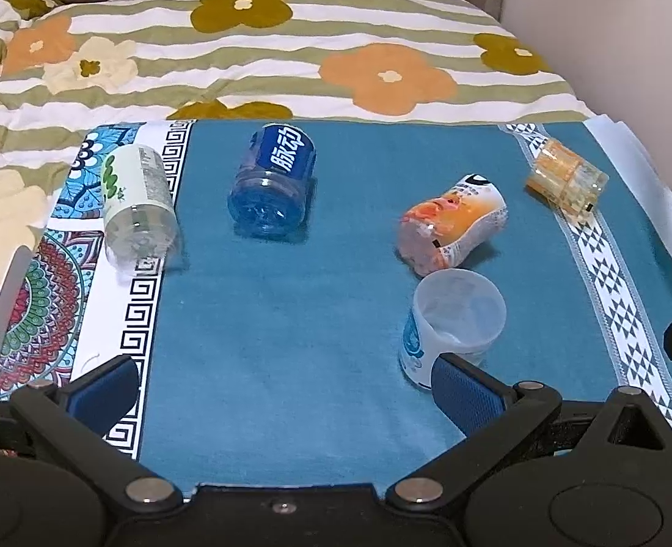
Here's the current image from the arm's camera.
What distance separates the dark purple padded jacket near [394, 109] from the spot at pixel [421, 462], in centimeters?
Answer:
dark purple padded jacket not found
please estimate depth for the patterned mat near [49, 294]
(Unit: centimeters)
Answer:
32.9 cm
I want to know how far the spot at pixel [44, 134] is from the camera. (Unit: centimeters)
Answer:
72.5 cm
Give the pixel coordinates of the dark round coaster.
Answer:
dark round coaster not visible
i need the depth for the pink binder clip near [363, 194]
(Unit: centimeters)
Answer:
not found
